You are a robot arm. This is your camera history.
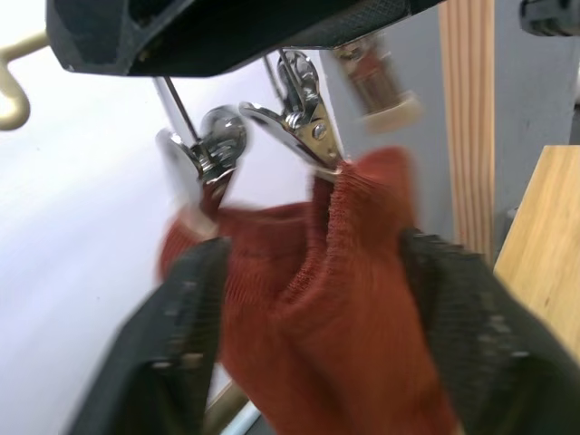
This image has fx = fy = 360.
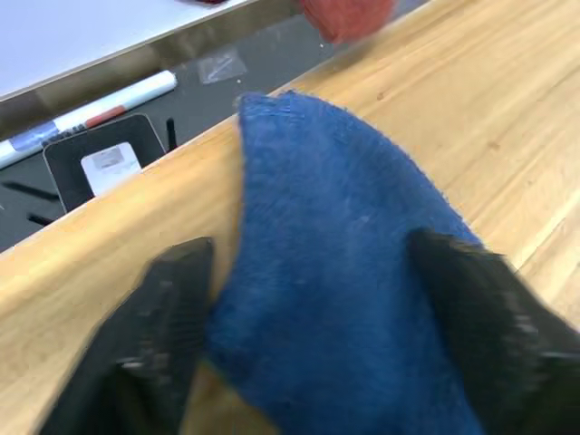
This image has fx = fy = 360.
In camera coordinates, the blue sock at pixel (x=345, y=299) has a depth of 8.8 cm.
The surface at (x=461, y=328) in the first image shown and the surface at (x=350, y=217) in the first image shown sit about 3.9 cm from each other.
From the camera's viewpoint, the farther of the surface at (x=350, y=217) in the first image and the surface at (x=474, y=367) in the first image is the surface at (x=350, y=217) in the first image.
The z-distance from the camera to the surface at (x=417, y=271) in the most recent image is 9.7 cm.
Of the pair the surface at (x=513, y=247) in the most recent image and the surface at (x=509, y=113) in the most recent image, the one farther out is the surface at (x=509, y=113) in the most recent image.
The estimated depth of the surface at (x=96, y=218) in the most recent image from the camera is 11.0 cm.
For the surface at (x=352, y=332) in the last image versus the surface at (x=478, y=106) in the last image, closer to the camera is the surface at (x=352, y=332) in the last image.
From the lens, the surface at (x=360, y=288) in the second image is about 8.9 cm away.
